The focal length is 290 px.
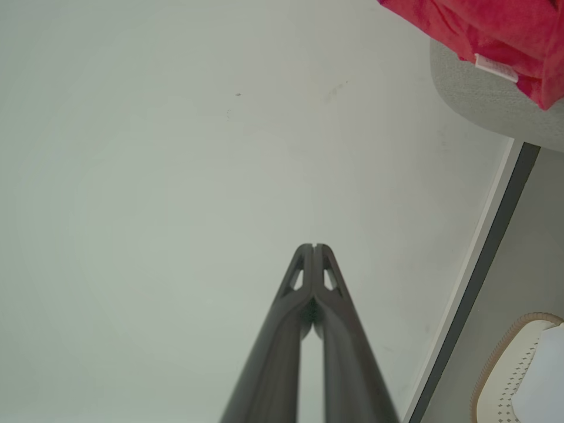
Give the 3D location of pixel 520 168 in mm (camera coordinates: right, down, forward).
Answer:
(487, -92, 531)

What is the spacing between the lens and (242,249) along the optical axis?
2.102ft

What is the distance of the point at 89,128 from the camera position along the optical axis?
0.572m

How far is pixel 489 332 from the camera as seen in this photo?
0.622m

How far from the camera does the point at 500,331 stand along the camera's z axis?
58.1 centimetres

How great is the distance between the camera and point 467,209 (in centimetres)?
57.5

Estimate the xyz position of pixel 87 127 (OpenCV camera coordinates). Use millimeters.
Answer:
(-354, -152, 571)

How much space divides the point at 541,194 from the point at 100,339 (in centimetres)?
109.3

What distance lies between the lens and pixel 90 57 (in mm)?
530

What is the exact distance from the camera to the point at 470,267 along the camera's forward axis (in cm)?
62.2

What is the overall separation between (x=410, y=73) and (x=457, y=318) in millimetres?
598

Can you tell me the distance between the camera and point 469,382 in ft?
2.142

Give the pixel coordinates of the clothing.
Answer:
(506, 29)

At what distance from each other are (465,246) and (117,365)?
953 millimetres

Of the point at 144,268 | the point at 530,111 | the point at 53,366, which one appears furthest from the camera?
the point at 53,366

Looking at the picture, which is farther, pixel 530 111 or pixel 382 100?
pixel 382 100

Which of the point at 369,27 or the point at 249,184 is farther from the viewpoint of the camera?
the point at 249,184

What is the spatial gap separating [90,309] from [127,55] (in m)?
0.578
